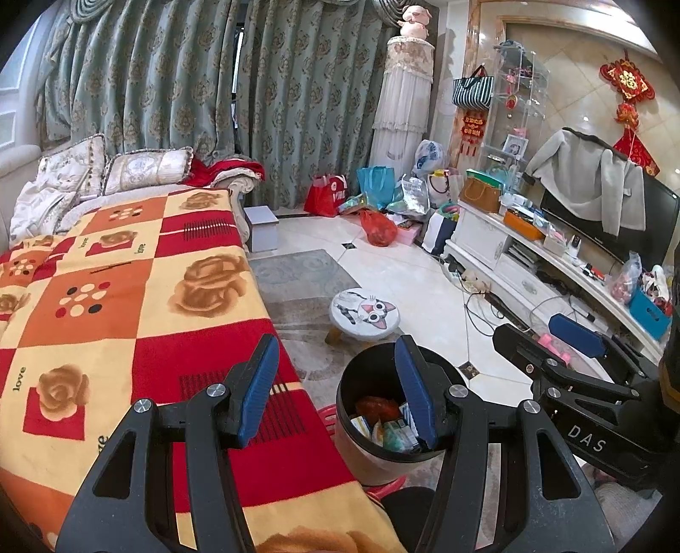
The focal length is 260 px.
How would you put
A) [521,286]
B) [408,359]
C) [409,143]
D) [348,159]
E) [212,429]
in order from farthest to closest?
[348,159] > [409,143] > [521,286] > [408,359] > [212,429]

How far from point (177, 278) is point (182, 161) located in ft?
4.27

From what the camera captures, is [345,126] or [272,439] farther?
[345,126]

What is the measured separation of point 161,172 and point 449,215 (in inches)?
76.91

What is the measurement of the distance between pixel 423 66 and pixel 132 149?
2.42m

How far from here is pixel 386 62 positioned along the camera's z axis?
1.74 m

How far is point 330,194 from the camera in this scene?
2.14 metres

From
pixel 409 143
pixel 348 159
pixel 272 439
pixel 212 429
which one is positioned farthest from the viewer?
pixel 348 159

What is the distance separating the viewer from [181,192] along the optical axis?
2.986 feet

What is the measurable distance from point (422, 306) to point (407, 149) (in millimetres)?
1490

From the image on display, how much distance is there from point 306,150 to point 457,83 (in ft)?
4.73

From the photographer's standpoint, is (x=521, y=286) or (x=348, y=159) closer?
(x=521, y=286)

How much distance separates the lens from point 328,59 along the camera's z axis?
163.7 centimetres

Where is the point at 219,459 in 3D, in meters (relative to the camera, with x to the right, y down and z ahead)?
(-0.031, 0.048, 0.052)

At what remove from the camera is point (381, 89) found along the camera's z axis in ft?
6.30

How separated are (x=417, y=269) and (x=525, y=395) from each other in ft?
3.41

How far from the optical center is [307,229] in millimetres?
1949

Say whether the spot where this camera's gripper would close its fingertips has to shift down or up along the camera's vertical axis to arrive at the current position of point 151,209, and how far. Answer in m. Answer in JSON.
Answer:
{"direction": "up", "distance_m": 0.285}

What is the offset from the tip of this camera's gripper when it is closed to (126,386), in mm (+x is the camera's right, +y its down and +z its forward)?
(-283, 111, 115)

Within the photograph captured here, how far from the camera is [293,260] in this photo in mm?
1523

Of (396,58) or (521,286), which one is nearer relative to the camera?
(521,286)

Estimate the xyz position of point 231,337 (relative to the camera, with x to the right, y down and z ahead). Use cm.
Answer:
(-15.8, 8.9, 36.4)

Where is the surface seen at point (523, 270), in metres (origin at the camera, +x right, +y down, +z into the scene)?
(1.091, -0.044, 1.252)

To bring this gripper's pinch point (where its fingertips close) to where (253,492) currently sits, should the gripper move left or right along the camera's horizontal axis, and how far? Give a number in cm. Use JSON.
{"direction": "left", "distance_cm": 8.3}

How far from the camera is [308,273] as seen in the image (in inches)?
56.56

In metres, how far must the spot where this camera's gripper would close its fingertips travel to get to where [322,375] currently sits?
0.83

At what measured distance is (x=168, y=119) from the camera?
4.251 feet
